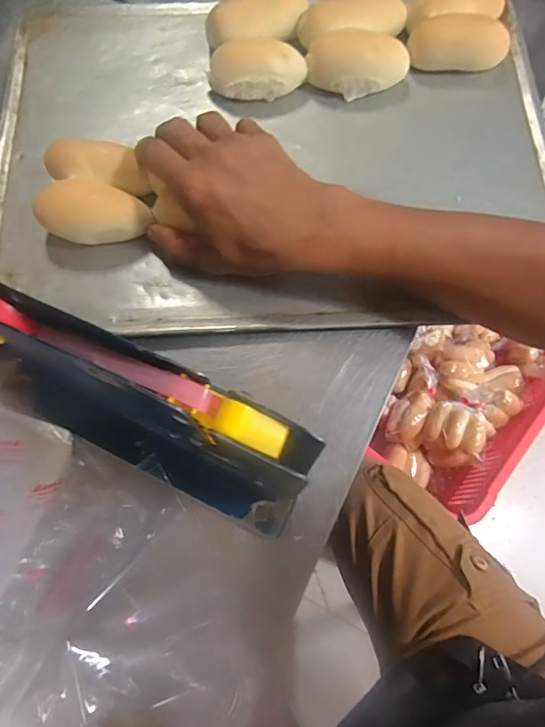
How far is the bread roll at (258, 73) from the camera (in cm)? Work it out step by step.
Edge pixels: (208, 71), (307, 71)
Physical size ≈ 8.4 cm
Apparent size = 307 − 208 = 99 px
Focal length ≈ 470 px
Distance from the camera = focal length × physical size ÷ apparent size = 470 × 8.4 ÷ 99 = 39.9 cm
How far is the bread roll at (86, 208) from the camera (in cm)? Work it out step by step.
Edge pixels: (34, 199), (147, 229)
Physical size ≈ 8.7 cm
Apparent size = √((147 − 34)² + (229 − 199)²) = 117 px
Distance from the camera = focal length × physical size ÷ apparent size = 470 × 8.7 ÷ 117 = 34.9 cm
